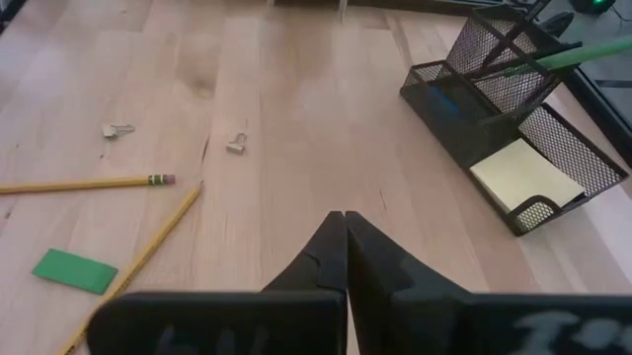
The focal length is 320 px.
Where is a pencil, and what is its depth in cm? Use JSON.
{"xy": [156, 241], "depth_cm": 24.3}
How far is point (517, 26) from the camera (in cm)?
32.8
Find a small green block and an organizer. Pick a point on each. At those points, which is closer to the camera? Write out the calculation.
Small green block: at (62, 266), depth ≈ 22.3 cm
Organizer: at (475, 100), depth ≈ 36.3 cm
Compare the depths: 22.3 < 36.3
Closer: small green block
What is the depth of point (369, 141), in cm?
33.8
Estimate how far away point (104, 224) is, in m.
0.250
